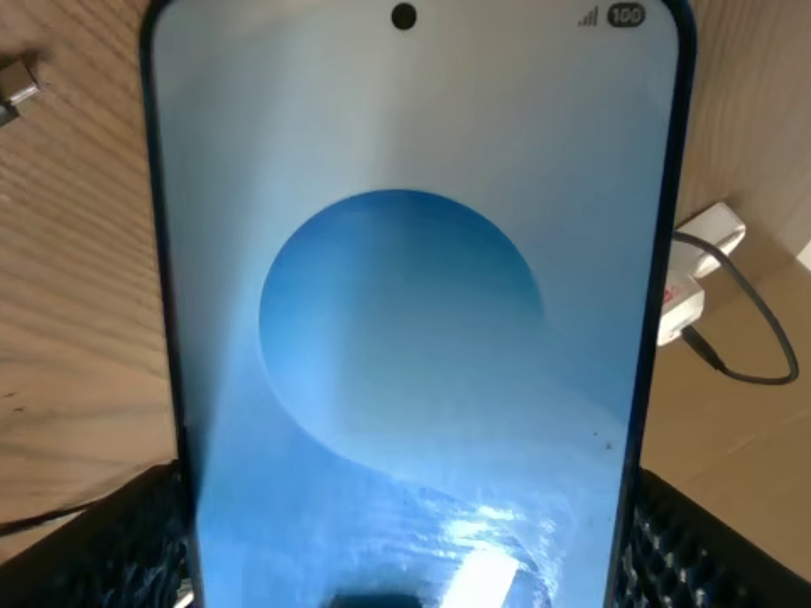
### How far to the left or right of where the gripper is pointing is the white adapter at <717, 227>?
22.5 centimeters right, more or less.

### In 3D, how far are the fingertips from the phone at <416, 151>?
5.9 centimeters.

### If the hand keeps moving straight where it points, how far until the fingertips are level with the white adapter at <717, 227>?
The white adapter at <717, 227> is 31.2 centimeters ahead.

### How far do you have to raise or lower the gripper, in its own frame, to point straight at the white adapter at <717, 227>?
It's 5.2 centimeters down.

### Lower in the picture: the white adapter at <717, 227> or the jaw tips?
In the picture, the jaw tips appear lower than the white adapter at <717, 227>.

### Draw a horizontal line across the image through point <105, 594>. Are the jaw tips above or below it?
The jaw tips appear above point <105, 594> in the image.

